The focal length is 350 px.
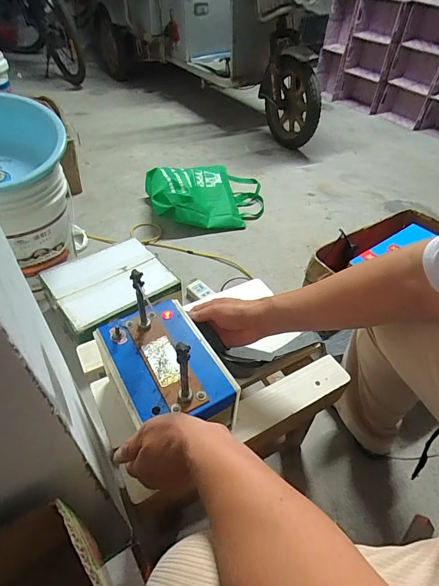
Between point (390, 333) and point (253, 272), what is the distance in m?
0.718

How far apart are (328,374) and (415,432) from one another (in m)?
0.386

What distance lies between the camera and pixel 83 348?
58.2 centimetres

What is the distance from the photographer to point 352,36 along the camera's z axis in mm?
2042

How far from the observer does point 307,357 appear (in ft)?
1.977

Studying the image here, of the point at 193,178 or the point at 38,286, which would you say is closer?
the point at 38,286

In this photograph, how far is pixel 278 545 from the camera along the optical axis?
210mm

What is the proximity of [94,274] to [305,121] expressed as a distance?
1.239m

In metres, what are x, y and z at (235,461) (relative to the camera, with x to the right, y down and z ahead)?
(0.013, 0.131, 0.273)

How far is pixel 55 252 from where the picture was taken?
0.950m

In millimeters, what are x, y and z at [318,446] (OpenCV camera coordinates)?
(215, 332, 758)

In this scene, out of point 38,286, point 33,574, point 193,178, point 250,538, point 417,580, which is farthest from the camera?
point 193,178

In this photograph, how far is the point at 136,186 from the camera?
1468mm

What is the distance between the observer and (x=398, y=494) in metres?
0.703

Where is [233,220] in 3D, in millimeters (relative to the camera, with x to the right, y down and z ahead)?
(52, -267, 1286)

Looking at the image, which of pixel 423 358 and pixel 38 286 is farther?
pixel 38 286

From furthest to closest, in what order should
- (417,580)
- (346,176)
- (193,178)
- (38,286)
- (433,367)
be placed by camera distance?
(346,176), (193,178), (38,286), (433,367), (417,580)

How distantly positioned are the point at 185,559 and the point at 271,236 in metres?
1.129

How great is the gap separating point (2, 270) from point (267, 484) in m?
0.385

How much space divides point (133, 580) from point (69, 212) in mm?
928

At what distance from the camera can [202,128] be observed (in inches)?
73.17

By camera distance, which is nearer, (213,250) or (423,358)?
(423,358)

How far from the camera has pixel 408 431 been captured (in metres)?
0.787
